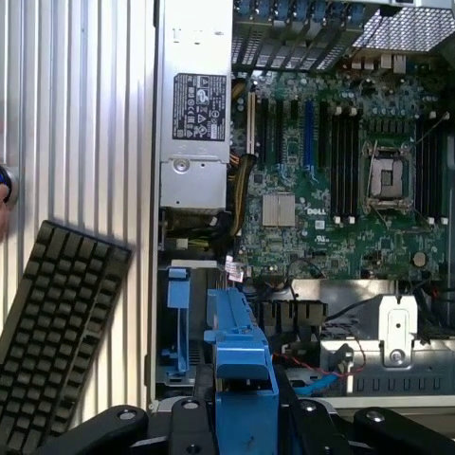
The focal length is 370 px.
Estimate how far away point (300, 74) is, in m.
0.51
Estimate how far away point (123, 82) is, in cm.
51.3
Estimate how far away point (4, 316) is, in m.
0.50
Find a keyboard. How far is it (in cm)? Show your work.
Position in the image: (50, 332)
Opposite edges: (1, 336), (87, 368)
Size in the image = √((87 − 1)² + (368 − 336)²) = 92 px
Physical size ≈ 11.6 cm
Depth = focal length × physical size ÷ size in the image = 370 × 11.6 ÷ 92 = 46.7 cm
